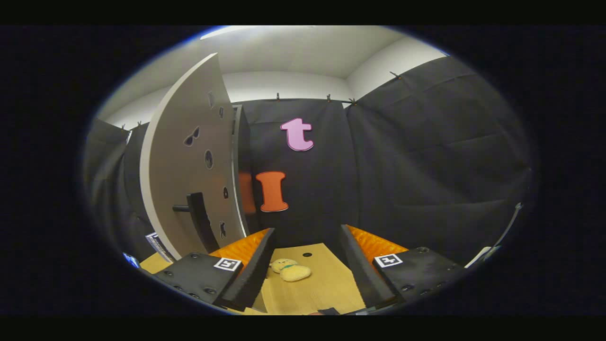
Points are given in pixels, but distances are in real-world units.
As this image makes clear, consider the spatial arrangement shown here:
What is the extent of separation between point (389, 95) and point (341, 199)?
36.10 inches

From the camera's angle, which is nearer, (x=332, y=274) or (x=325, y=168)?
(x=332, y=274)

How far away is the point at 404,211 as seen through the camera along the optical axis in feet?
2.537

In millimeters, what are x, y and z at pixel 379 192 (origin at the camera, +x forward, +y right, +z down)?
(959, 492, 118)

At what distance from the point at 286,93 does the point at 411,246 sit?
2.165 meters

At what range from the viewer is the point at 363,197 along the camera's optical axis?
3.420 ft

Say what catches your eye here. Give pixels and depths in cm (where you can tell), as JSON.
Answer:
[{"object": "light wooden tabletop", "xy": [326, 289], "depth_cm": 50.0}, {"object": "grey cabinet door", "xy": [189, 161]}, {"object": "small pale yellow plush toy", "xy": [289, 270], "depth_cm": 60.3}]

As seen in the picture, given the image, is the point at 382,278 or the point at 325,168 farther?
the point at 325,168

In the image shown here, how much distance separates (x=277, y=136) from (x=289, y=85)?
4.373 ft

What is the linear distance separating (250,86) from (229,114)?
1561 mm

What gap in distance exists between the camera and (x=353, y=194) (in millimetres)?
1066

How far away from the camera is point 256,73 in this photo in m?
1.555

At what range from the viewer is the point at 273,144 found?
0.957 meters

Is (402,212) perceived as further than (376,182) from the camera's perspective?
No

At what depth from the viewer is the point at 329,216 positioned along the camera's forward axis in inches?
40.54

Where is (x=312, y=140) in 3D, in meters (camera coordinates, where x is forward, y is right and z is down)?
(1.039, 0.041, -0.282)

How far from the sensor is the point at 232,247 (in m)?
0.101

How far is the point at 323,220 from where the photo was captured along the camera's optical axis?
1023 millimetres
